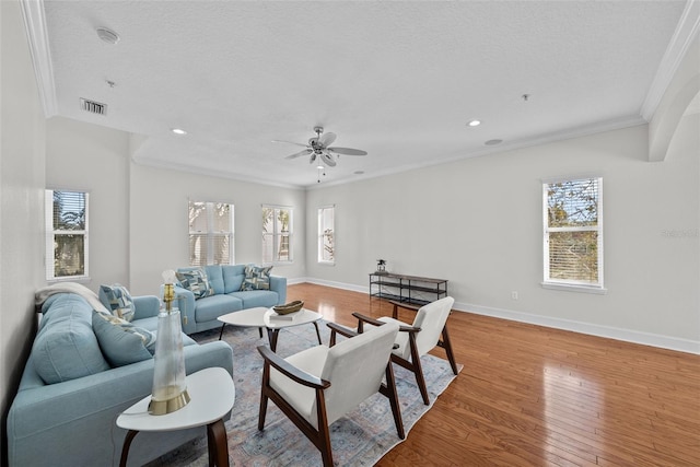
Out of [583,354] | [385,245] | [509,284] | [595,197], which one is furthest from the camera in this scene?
[385,245]

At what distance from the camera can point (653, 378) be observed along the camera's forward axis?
2604mm

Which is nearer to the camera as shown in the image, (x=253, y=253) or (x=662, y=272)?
(x=662, y=272)

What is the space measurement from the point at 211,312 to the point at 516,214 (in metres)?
4.66

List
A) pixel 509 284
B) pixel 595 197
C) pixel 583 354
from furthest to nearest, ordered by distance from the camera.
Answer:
pixel 509 284 → pixel 595 197 → pixel 583 354

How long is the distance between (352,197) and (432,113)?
3.64m

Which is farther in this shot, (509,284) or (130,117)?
(509,284)

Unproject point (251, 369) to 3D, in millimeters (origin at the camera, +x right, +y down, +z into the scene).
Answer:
(-1002, 1372, 2770)

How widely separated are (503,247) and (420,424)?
3.30 m

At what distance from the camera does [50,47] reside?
2031 mm

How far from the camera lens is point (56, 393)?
1230 millimetres

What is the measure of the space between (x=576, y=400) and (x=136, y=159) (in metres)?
6.80

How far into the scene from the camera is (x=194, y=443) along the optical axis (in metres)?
1.79

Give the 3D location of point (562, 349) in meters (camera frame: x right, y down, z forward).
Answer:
(2.52, 1.37, 3.24)

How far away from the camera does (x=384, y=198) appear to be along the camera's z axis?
6.04m

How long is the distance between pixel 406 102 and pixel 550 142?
2.54 meters

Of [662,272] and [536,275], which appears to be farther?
[536,275]

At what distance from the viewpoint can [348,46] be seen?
2066 mm

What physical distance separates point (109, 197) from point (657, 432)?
722 centimetres

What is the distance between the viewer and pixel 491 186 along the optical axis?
14.8 ft

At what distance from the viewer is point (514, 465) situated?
165 centimetres

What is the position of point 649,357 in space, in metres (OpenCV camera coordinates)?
(3.32, 1.37, 3.04)

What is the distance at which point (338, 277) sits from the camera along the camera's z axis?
23.1 ft
